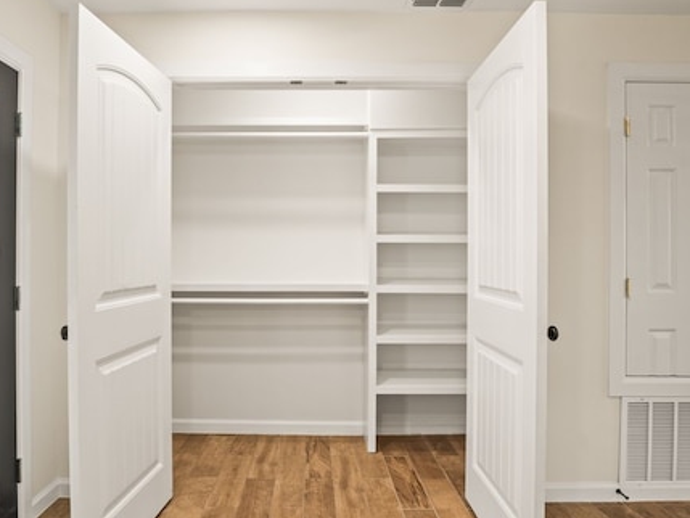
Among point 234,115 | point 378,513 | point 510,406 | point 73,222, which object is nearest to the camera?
point 73,222

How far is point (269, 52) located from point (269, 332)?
77.6 inches

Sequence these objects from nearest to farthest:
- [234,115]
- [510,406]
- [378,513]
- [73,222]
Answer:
[73,222]
[510,406]
[378,513]
[234,115]

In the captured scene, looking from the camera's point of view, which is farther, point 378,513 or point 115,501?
point 378,513

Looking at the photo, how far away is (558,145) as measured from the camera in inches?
120

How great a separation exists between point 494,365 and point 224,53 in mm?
2073

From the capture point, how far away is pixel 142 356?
7.83 feet

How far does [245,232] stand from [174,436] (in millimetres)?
1533

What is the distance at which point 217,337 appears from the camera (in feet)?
13.0

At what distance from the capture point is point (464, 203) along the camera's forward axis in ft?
13.2

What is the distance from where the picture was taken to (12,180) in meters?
2.33

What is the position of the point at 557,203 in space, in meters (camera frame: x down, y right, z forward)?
(-0.30, 1.12, 3.05)

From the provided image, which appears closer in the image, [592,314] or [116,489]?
[116,489]

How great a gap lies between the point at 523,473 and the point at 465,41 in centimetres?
215

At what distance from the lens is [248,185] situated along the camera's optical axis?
3957 mm

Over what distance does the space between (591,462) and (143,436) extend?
2.31 meters

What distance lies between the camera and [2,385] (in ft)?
7.46

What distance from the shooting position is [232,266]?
13.0 feet

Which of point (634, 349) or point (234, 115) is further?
point (234, 115)

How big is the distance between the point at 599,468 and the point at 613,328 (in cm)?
75

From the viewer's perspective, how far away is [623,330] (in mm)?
3098

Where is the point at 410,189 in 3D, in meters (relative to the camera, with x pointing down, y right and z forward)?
(-0.47, 0.43, 3.73)

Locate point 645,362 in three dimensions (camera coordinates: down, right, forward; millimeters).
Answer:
(548, 1586, 3127)
